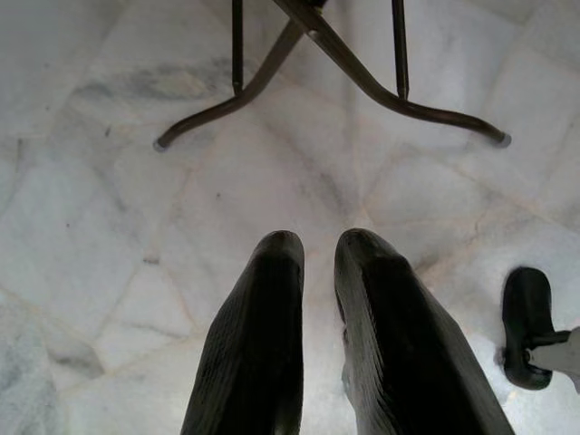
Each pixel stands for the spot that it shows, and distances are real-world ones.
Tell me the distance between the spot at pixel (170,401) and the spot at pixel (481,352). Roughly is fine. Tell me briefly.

Around 0.57 m.

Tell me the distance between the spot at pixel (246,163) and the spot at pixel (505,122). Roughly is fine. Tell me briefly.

Around 0.48 m.

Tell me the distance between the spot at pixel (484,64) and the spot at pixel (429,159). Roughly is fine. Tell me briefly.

Around 0.20 m.

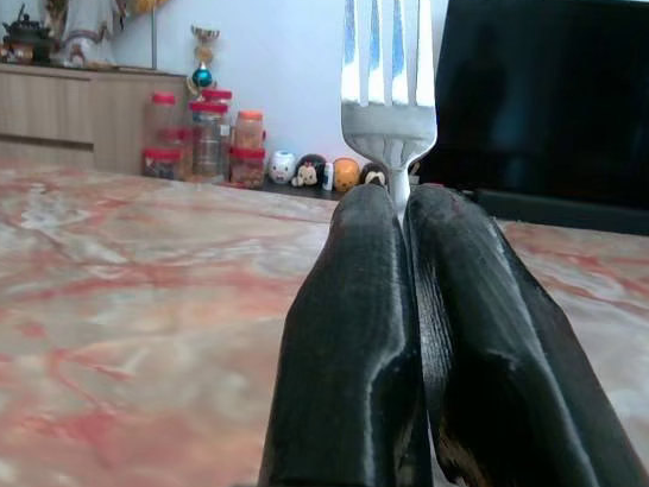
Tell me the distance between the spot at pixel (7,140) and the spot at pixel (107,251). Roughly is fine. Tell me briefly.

Around 0.90 m.

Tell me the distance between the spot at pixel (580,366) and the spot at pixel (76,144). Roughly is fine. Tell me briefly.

Around 1.30 m.

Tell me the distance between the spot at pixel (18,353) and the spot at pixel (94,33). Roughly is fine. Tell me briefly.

Around 1.39 m.

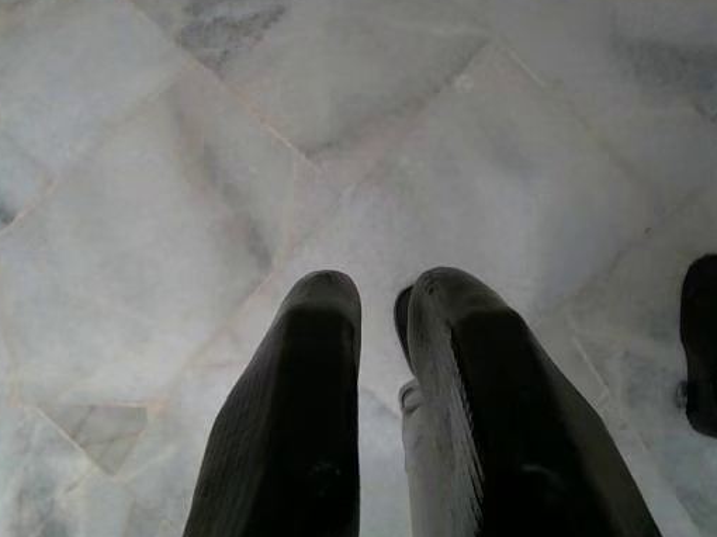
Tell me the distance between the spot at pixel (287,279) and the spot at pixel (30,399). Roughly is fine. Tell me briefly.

Around 0.37 m.

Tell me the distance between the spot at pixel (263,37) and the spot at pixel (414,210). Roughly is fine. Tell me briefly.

Around 0.28 m.

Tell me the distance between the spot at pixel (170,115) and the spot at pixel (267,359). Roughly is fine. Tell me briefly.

Around 0.68 m.

